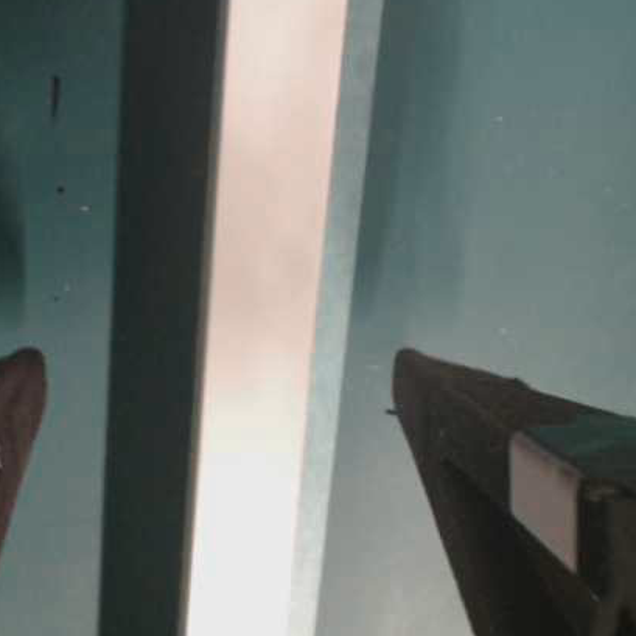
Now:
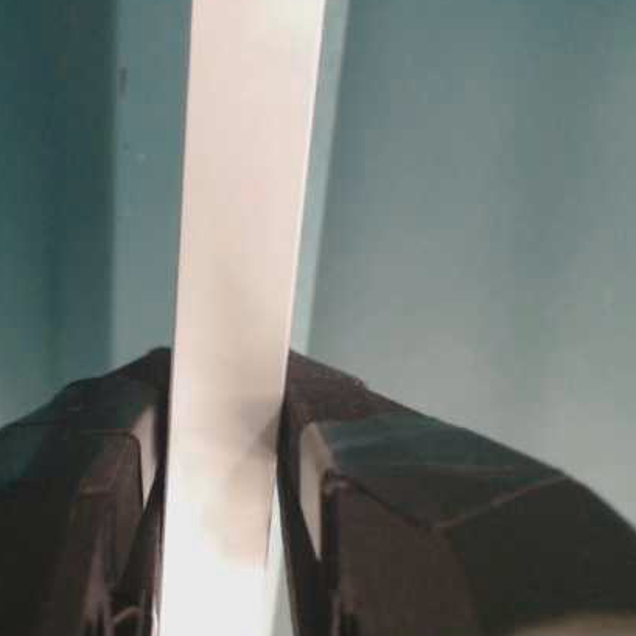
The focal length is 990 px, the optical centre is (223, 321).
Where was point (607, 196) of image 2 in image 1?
out of view
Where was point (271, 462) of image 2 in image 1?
moved
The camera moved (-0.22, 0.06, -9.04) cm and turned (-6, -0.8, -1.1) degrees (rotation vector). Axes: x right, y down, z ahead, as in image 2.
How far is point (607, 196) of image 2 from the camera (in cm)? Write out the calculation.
In image 1: out of view, so can't triangulate
Depth by eye ≈ 23.9 cm
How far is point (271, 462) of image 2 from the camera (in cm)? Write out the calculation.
In image 1: it moved, so can't triangulate
Depth by eye ≈ 13.4 cm
